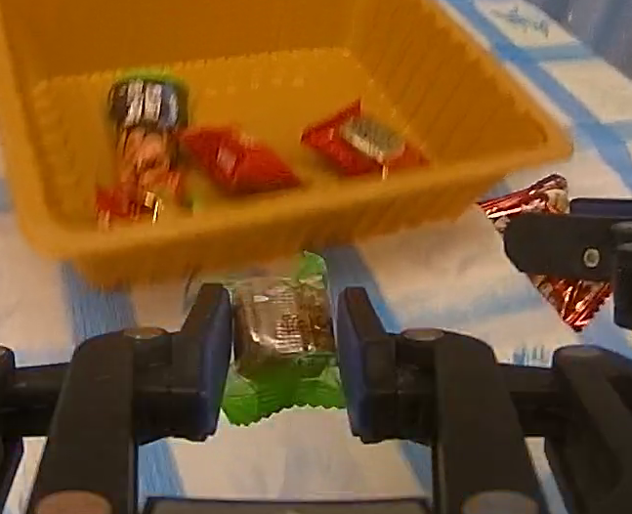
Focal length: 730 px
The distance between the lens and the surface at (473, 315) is 13.8 inches.
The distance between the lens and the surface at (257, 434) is 11.1 inches.
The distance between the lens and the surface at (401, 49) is 17.6 inches.
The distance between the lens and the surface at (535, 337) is 13.6 inches.
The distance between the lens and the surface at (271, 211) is 11.3 inches.
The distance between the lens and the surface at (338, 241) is 14.3 inches.
